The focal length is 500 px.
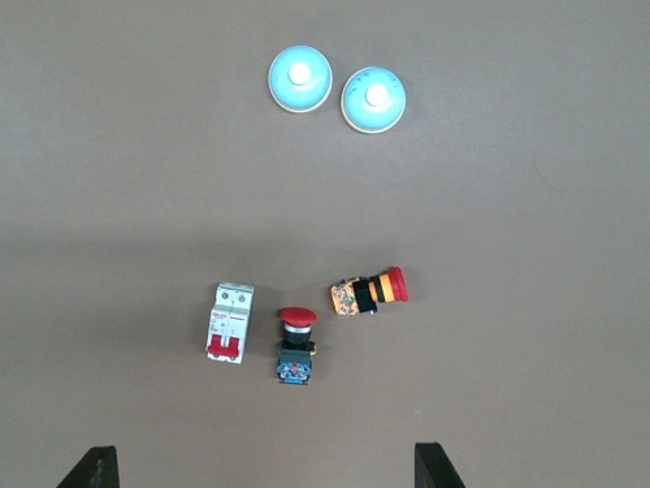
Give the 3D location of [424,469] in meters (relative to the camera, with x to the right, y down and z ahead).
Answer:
(0.027, 0.062, 0.135)

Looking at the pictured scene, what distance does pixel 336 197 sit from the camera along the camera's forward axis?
21.12 inches

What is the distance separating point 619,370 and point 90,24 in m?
0.68

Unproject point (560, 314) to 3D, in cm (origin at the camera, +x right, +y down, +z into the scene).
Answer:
(25.8, 7.8, 56.0)

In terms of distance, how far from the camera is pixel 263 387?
0.56 m

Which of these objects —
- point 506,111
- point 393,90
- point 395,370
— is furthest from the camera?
point 395,370

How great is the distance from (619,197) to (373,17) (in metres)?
0.32

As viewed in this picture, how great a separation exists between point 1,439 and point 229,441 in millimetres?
273

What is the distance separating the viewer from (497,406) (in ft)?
1.88

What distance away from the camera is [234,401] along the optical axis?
56.4 centimetres

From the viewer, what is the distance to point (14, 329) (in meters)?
0.55

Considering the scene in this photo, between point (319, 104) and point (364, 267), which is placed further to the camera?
point (364, 267)

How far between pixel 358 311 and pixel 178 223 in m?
0.21

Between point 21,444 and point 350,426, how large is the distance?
1.285 ft

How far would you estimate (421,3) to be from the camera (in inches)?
20.22

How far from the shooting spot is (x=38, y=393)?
21.96 inches

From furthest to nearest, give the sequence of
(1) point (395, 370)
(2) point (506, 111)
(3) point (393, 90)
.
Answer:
(1) point (395, 370) → (2) point (506, 111) → (3) point (393, 90)

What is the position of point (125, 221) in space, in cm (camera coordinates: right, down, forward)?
(-21.5, -2.4, 53.4)

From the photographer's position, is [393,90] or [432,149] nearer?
[393,90]

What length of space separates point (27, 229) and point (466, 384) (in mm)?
515

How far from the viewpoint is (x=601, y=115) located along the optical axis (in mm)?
531

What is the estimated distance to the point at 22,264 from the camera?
0.54 meters

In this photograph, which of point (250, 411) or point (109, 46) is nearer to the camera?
point (109, 46)
